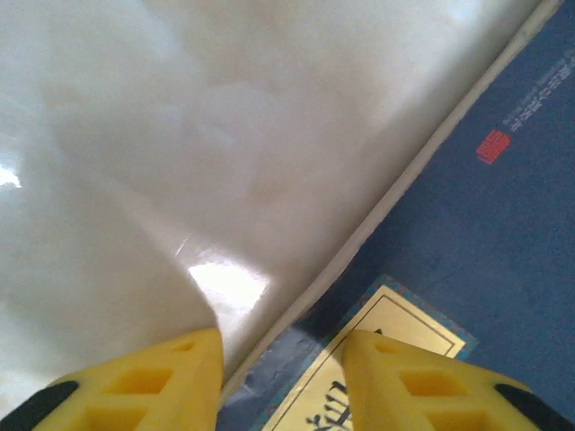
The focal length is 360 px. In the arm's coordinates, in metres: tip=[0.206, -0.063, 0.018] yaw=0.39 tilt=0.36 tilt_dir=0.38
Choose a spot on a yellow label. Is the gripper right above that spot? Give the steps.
Yellow label: at (316, 406)
Going straight down, the gripper lands at: (284, 347)
Error right in the picture: about 0.008 m
Error up in the picture: about -0.020 m
Picture right, in the arm's axes = (cos(yaw), sin(yaw)) = (cos(0.39), sin(0.39)) = (0.925, 0.380)
Picture up, in the arm's axes = (-sin(yaw), cos(yaw)) = (-0.380, 0.925)
Move = error right * picture right + error up * picture up = 0.008 * (0.925, 0.380) + (-0.020) * (-0.380, 0.925) = (0.015, -0.015) m
Target = tip + move = (0.206, -0.063) + (0.015, -0.015) = (0.221, -0.078) m
Distance to move = sqrt(0.015^2 + (-0.015)^2) = 0.021 m
Lined up (within 0.02 m)? 0.021 >= 0.02, so no
